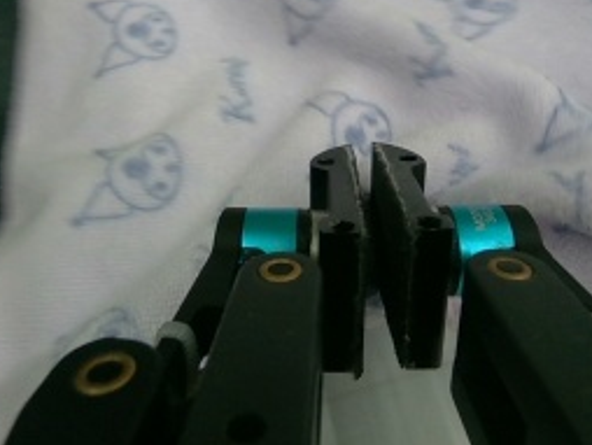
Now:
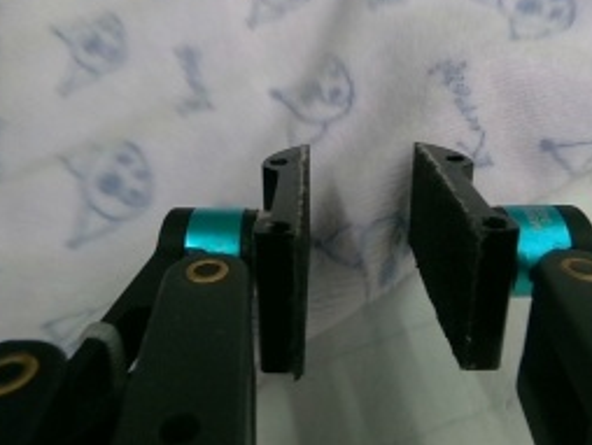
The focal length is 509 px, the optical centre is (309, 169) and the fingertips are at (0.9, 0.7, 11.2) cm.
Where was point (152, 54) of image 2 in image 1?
[198, 51]
